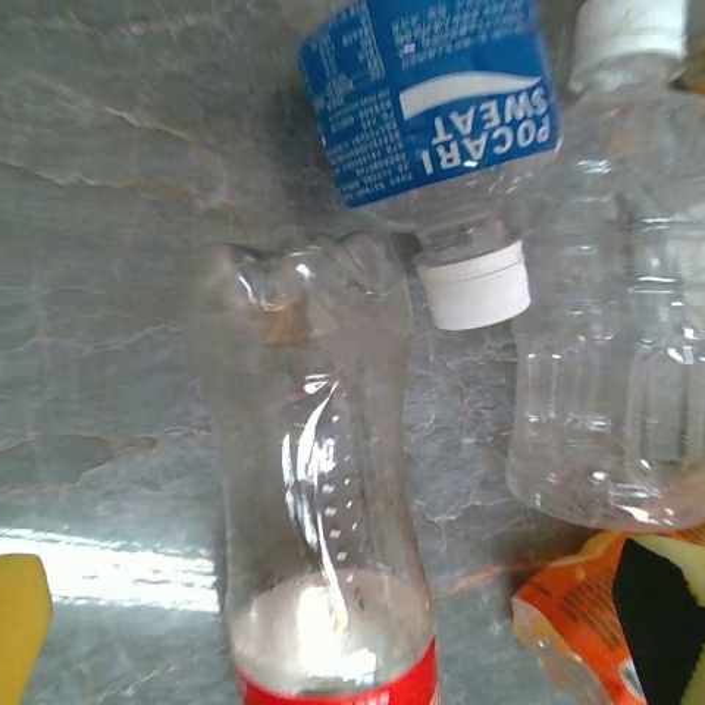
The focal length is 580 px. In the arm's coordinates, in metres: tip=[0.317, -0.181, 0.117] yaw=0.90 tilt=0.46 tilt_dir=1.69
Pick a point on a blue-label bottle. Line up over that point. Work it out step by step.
Blue-label bottle: pixel (432, 103)
Where the gripper would land: (229, 422)
Offset right in the picture: about 0.041 m
Offset up in the picture: about 0.087 m
Picture right, in the arm's axes = (cos(yaw), sin(yaw)) = (cos(0.90), sin(0.90)) = (0.622, 0.783)
Picture up, in the arm's axes = (-sin(yaw), cos(yaw)) = (-0.783, 0.622)
Move = offset right * picture right + offset up * picture up = 0.041 * (0.622, 0.783) + 0.087 * (-0.783, 0.622) = (-0.043, 0.086) m
New position = tip + move = (0.317, -0.181) + (-0.043, 0.086) = (0.274, -0.095) m
Length of the move = sqrt((-0.043)^2 + 0.086^2) = 0.096 m
Lined up to begin with (within 0.02 m)? 0.096 >= 0.02, so no
